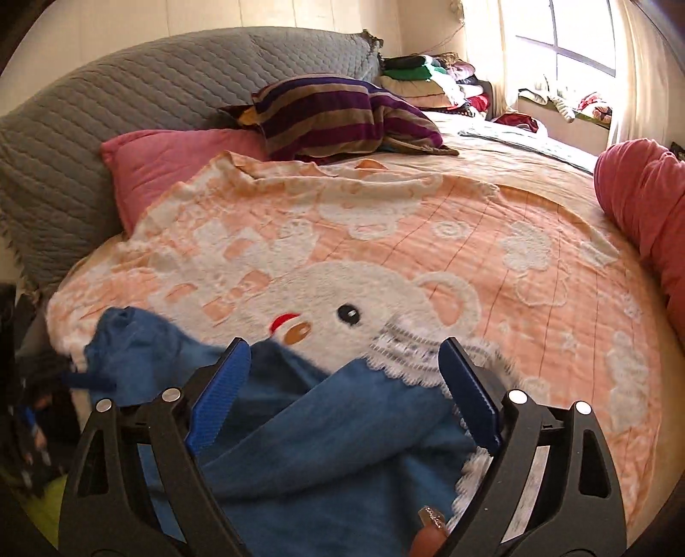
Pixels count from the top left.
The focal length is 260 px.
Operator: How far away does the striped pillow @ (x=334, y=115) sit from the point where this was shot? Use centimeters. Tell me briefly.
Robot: 60.6 cm from the camera.
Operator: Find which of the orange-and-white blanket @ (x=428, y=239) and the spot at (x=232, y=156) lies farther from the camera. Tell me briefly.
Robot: Looks like the spot at (x=232, y=156).
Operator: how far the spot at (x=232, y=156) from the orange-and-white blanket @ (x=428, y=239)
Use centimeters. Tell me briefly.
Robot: Just about 50.6 cm.
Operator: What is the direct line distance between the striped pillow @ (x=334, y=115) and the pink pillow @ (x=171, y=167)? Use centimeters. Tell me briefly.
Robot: Approximately 44.7 cm.
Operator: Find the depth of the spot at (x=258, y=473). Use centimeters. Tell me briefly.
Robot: 15.3 cm from the camera.
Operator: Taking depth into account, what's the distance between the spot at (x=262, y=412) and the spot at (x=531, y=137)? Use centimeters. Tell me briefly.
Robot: Around 147.1 cm, point to point.
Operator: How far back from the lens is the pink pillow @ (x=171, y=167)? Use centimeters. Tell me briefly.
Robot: 53.0 cm.
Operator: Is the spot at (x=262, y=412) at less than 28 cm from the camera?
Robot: Yes.
